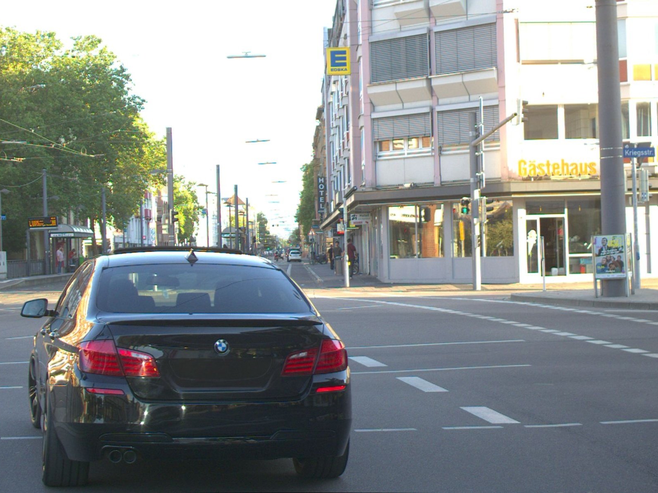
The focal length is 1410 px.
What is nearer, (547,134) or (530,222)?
(530,222)

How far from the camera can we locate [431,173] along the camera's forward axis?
5486 cm

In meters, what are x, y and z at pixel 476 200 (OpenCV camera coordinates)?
(5.17, -1.60, 49.46)

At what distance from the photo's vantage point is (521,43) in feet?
170

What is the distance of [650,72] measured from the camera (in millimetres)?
52316

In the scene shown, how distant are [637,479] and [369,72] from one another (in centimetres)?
5856

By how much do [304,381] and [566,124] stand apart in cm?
5217

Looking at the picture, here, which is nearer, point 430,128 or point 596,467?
point 596,467

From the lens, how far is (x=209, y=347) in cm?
765

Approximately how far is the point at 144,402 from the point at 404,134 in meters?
48.6

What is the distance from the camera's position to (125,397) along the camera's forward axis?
758 cm

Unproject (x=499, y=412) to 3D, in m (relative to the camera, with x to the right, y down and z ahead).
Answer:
(1.53, 1.48, 12.69)

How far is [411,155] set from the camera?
55.6 meters

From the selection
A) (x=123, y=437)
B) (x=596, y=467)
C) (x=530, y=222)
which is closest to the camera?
(x=123, y=437)

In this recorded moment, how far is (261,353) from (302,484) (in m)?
0.86

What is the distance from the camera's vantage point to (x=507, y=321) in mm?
23805

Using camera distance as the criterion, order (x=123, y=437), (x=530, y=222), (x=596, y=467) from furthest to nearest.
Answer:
(x=530, y=222) → (x=596, y=467) → (x=123, y=437)

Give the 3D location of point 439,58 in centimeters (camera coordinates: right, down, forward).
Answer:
(426, -721, 5427)

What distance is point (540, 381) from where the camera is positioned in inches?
600

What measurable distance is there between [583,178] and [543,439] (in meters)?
42.7

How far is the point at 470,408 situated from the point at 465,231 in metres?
41.8

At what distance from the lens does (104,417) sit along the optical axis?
24.8ft

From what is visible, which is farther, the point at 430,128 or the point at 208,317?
the point at 430,128
